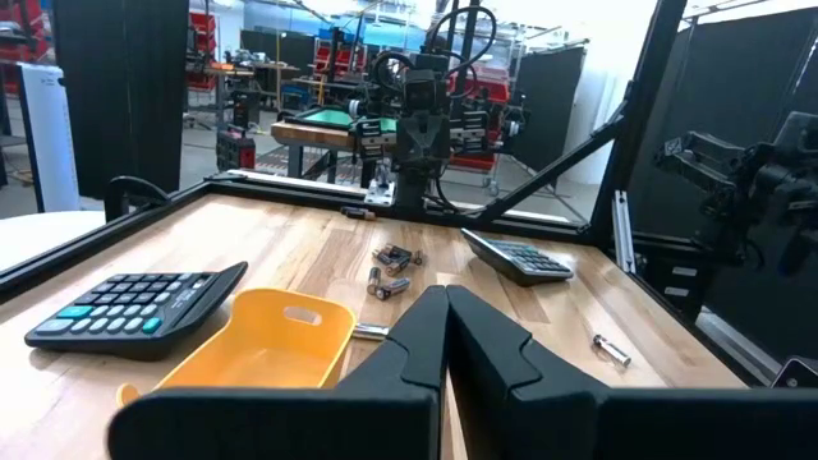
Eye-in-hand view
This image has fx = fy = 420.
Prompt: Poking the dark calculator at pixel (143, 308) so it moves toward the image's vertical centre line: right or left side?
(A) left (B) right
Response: (A)

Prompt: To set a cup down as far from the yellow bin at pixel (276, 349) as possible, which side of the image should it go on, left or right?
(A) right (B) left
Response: (A)

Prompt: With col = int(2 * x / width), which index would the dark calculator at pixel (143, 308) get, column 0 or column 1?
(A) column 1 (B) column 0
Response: (B)

